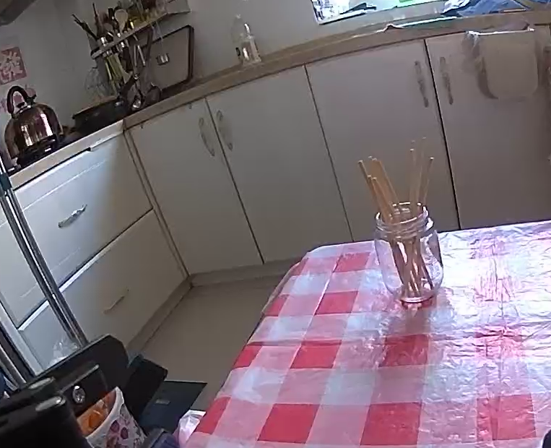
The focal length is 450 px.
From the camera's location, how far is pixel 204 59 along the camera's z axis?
1961mm

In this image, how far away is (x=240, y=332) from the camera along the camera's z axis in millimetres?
1454

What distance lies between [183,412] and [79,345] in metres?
0.349

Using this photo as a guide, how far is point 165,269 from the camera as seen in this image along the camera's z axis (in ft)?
5.769

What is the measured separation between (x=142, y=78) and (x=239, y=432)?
1.842 m

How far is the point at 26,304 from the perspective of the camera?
1.153 meters

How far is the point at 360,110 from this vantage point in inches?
52.33

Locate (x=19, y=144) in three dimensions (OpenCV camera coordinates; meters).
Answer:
(-1.002, -0.348, 1.514)

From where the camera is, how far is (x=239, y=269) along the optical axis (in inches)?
69.62

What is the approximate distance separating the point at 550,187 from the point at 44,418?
1.394 m

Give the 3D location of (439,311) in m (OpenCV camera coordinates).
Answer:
(0.205, 0.107, 0.524)

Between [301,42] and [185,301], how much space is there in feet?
3.872

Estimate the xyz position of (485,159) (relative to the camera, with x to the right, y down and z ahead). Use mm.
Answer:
(615, -214, 1224)

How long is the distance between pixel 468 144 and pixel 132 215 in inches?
47.04

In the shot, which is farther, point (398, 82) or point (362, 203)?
point (362, 203)

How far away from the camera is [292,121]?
1.424 metres

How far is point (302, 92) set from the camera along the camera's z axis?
4.497 ft

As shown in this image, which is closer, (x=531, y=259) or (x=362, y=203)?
(x=531, y=259)

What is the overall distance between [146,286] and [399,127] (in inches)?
41.77

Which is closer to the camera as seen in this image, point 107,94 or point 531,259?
point 531,259

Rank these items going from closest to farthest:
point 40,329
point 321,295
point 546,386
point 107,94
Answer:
point 546,386 < point 321,295 < point 40,329 < point 107,94

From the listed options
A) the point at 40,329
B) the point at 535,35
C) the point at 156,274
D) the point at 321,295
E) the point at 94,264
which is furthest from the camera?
the point at 156,274

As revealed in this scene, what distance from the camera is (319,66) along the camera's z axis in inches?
51.73
